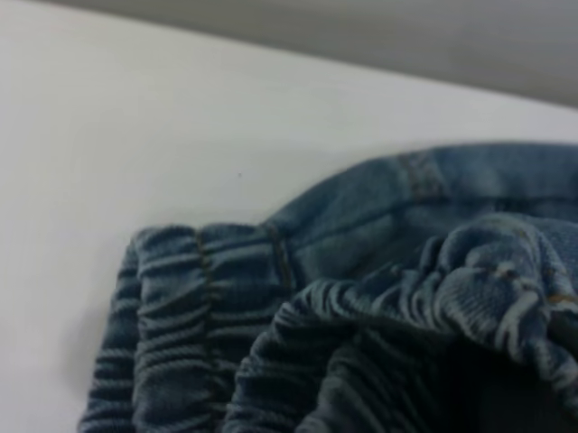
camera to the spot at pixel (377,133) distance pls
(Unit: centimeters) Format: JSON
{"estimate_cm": 21.3}

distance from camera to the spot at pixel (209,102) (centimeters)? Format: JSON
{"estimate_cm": 20.1}

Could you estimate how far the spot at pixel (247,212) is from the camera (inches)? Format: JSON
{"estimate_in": 7.4}

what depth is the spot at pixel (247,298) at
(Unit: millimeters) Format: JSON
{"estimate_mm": 168}

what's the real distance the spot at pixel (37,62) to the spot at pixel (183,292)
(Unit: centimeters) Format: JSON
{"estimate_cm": 9.8}

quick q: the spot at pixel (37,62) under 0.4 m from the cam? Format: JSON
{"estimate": true}

